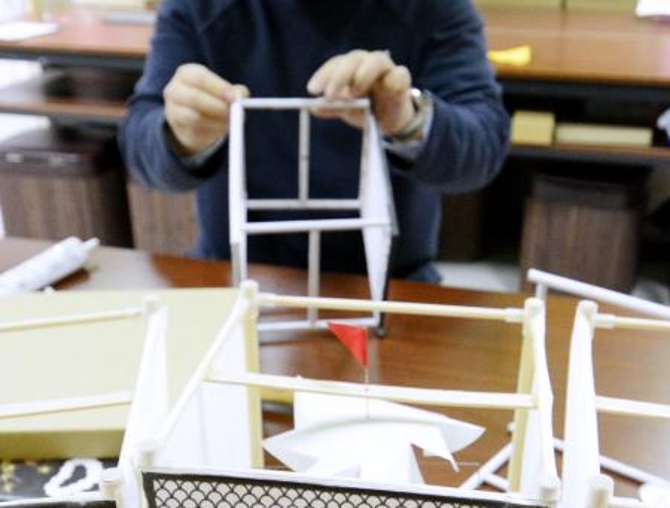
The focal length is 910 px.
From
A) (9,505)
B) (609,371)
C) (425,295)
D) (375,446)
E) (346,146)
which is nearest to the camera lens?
(9,505)

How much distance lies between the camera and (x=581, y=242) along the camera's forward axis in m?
2.57

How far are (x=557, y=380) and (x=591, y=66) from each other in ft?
5.37

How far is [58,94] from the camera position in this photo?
2962 mm

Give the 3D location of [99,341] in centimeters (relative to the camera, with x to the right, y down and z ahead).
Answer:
(-25, 9, 96)

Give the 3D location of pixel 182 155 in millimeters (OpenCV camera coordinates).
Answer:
(-231, -146, 1390)

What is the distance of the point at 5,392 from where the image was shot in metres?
0.88

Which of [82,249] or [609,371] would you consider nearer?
[609,371]

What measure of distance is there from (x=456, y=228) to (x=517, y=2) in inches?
32.8

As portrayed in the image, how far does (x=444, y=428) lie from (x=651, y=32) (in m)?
2.49

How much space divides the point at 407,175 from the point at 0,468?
0.82 m

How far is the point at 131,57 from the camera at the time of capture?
270 cm

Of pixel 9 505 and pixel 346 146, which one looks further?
pixel 346 146

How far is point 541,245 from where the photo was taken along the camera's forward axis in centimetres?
263

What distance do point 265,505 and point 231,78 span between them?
1284 millimetres

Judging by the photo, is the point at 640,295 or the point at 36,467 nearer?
the point at 36,467

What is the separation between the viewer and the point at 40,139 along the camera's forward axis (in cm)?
292

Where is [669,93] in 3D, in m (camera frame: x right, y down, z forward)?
(0.83, -0.39, 2.32)

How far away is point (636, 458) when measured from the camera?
864 millimetres

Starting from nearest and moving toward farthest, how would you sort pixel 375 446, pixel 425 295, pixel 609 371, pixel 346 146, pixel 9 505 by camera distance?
pixel 9 505
pixel 375 446
pixel 609 371
pixel 425 295
pixel 346 146

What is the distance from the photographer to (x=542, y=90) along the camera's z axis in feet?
7.96

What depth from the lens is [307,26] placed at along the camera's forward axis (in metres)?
1.58

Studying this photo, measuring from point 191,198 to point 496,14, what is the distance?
4.11ft
